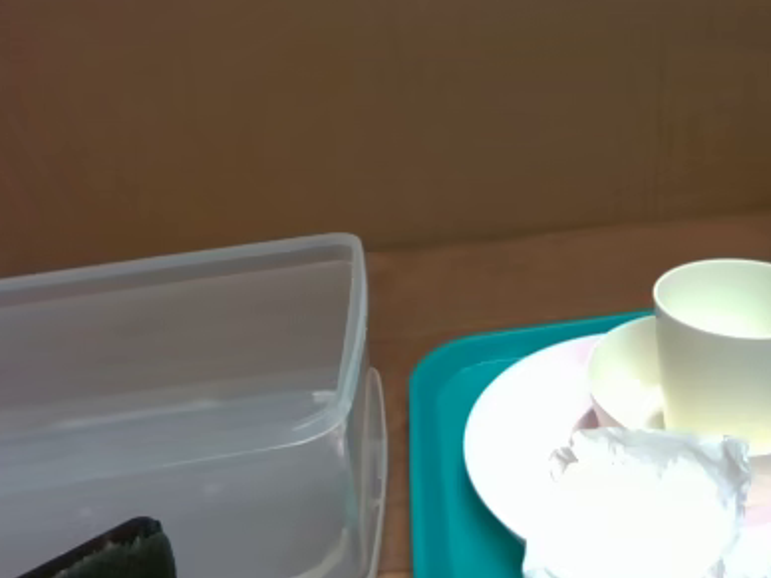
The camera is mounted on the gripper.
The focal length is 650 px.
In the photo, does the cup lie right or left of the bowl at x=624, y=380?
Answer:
Right
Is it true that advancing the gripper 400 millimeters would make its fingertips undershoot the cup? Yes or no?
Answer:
No
